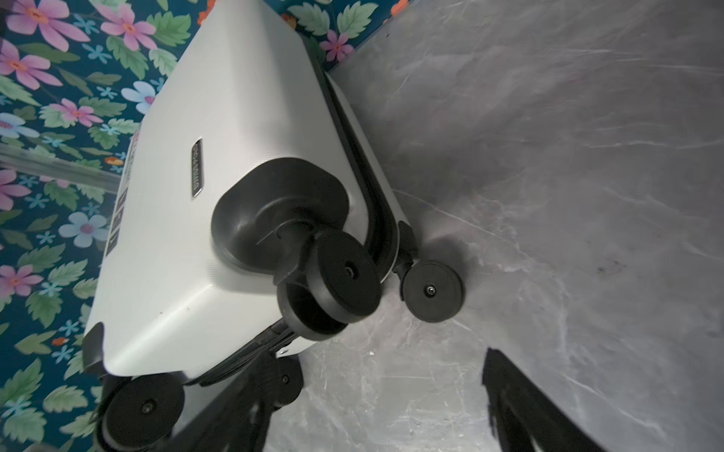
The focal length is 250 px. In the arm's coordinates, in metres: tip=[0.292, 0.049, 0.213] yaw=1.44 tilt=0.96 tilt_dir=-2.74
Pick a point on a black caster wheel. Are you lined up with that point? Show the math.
Black caster wheel: pixel (431, 290)
Spot straight below the gripper: (495, 328)
Error right in the picture ≈ -0.047 m
Error up in the picture ≈ 0.034 m
Picture right, in the arm's axes = (cos(yaw), sin(yaw)) = (cos(1.44), sin(1.44)) = (0.130, 0.991)
Picture up, in the arm's axes = (-sin(yaw), cos(yaw)) = (-0.991, 0.130)
Move = error right × picture right + error up × picture up = -0.047 × (0.130, 0.991) + 0.034 × (-0.991, 0.130) = (-0.040, -0.042) m
Target = tip + move = (0.292, 0.049) + (-0.040, -0.042) = (0.252, 0.007) m
Length of the move = √((-0.040)² + (-0.042)²) = 0.058 m
Lined up (within 0.02 m)? 0.058 ≥ 0.02, so no
